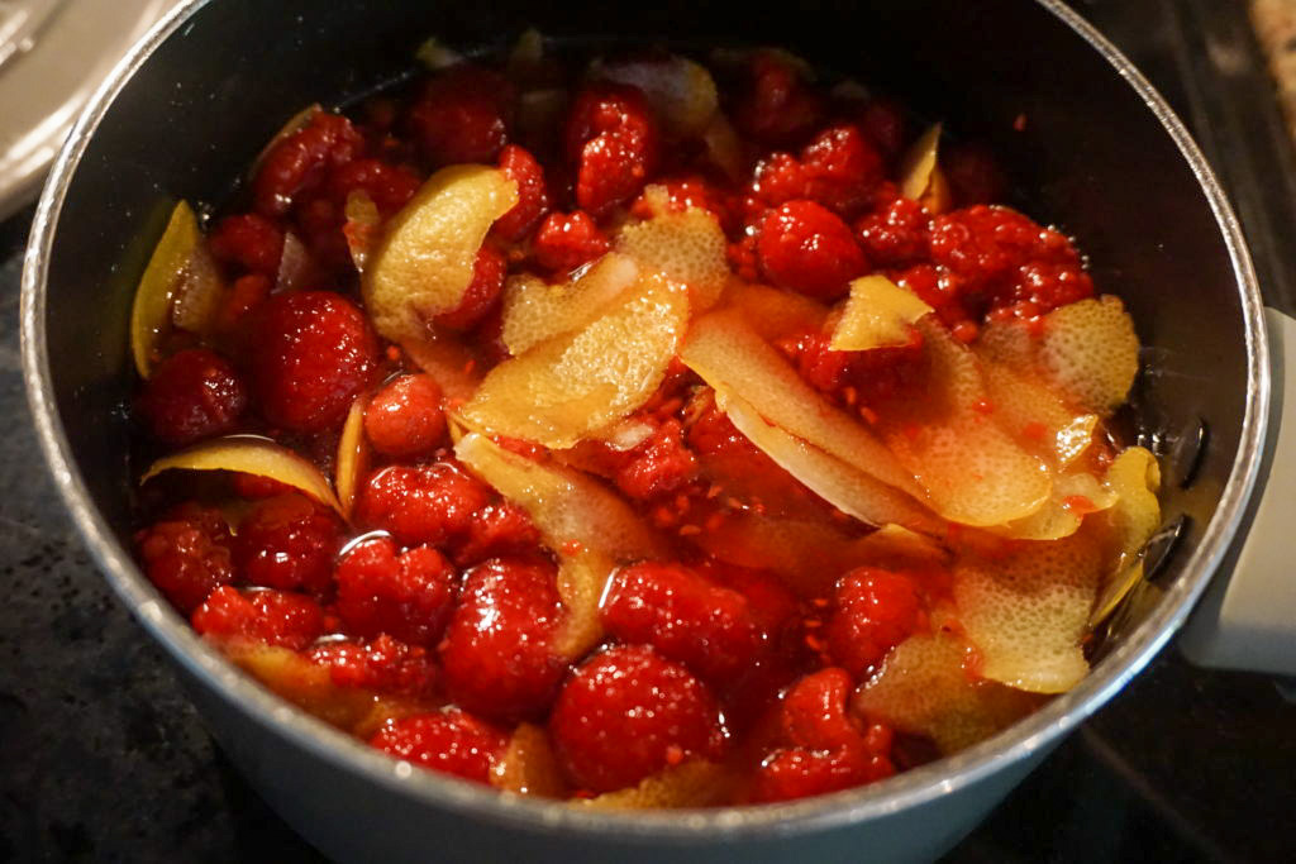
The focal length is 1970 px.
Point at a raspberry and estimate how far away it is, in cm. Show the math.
Location: (632, 719)
Endpoints: (549, 733), (716, 705)
Apparent size = √((716 − 549)² + (733 − 705)²) = 169 px
Real size ≈ 2.2 cm
Depth = focal length × real size ÷ apparent size = 1970 × 2.2 ÷ 169 = 25.6 cm
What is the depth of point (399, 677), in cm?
26.1
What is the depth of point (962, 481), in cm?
28.5
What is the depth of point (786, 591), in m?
0.276
